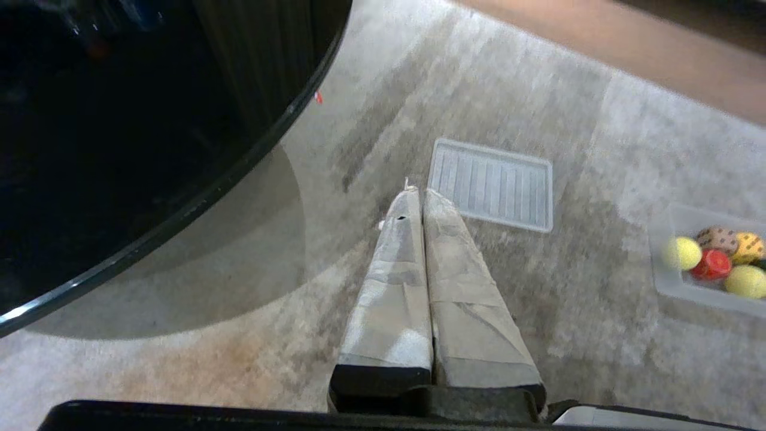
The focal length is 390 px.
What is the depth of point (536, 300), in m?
0.74
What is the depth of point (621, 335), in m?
0.72
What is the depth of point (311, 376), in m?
0.65
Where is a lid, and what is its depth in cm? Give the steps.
Pixel: (491, 185)
Edge pixels: (429, 172), (553, 197)
Apparent span = √((553 − 429)² + (197 − 172)²) = 126 px
Actual span ≈ 27.8 cm
Distance = focal length × actual span / apparent span = 390 × 27.8 / 126 = 86.0 cm
